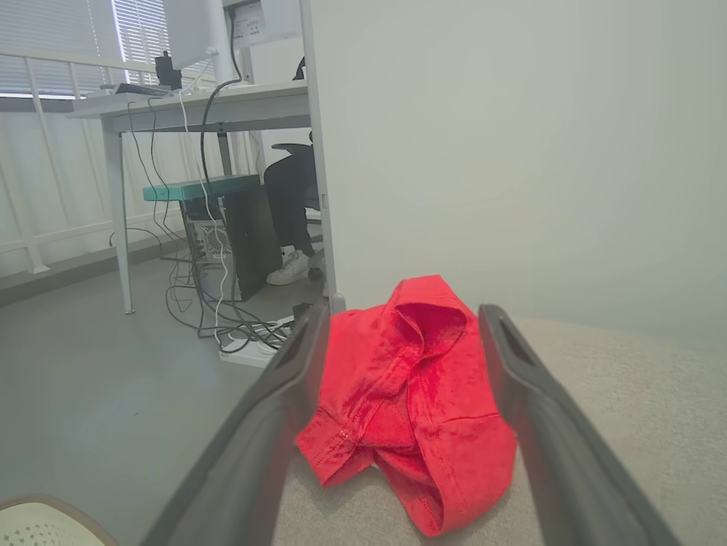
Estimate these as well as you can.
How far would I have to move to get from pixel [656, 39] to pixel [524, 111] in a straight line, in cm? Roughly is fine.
23
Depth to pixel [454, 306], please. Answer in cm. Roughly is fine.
31
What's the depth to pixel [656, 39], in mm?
512
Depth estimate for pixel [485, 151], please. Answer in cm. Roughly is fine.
69
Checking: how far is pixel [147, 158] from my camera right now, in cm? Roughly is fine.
173
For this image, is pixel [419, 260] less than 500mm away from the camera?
Nope.
